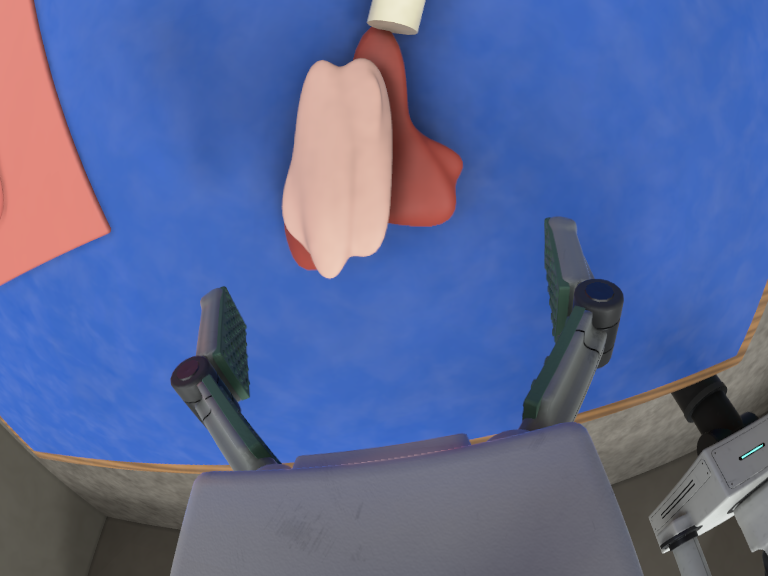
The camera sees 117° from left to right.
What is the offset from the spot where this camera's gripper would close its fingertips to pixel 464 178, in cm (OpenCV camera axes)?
(5.5, -7.0, 9.1)

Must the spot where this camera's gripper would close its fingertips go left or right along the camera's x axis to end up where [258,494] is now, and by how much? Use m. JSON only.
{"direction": "left", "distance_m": 0.023}

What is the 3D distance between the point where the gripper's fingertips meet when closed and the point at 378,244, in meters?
0.06

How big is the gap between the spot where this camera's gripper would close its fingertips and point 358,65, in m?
0.12

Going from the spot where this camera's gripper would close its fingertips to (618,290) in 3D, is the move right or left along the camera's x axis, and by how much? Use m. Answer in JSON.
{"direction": "right", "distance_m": 0.069}

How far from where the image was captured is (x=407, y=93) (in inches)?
8.54

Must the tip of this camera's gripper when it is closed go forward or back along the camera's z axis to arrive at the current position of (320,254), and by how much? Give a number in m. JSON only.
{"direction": "forward", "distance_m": 0.054}

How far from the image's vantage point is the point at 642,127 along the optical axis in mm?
223

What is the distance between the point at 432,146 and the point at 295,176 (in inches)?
3.21

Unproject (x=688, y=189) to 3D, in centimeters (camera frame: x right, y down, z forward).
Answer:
(26.9, -8.7, 24.9)

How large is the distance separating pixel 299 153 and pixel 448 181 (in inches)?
3.43

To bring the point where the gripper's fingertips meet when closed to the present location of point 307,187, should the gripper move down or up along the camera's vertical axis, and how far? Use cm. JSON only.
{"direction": "up", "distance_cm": 5.0}

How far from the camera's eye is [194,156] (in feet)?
0.76

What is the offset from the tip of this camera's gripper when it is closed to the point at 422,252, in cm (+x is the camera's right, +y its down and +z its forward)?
(2.9, -2.1, 12.3)

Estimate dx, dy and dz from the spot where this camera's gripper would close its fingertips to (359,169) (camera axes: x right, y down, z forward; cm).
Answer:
(-1.3, -5.8, 3.6)

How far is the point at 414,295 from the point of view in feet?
0.99

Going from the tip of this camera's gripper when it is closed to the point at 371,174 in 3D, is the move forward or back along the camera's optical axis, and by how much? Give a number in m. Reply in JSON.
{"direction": "forward", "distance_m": 0.037}

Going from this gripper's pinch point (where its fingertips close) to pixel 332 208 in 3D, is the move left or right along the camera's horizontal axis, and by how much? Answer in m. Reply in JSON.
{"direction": "left", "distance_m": 0.028}

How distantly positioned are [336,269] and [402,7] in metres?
0.15

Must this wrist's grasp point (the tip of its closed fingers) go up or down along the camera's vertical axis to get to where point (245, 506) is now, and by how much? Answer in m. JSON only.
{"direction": "down", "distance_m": 0.044}
